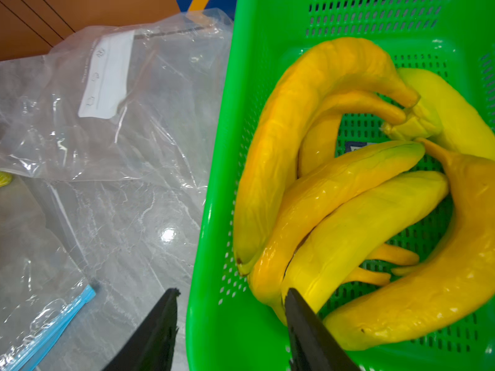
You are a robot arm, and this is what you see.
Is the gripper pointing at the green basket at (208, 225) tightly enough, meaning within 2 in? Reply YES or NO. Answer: YES
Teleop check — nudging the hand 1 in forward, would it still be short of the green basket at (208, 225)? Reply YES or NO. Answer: YES
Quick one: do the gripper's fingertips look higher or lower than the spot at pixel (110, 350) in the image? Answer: higher
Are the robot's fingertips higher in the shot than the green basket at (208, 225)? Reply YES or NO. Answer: NO
